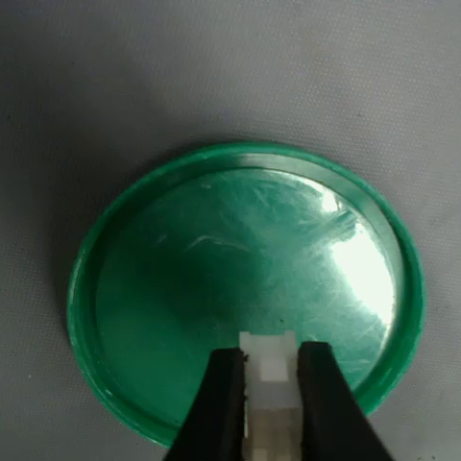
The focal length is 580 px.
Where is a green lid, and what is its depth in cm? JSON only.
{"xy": [260, 239], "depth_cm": 14.0}
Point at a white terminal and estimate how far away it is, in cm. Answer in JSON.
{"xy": [274, 410], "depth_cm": 10.4}
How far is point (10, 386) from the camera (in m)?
0.151
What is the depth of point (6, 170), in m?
0.132
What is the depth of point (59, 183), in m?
0.134
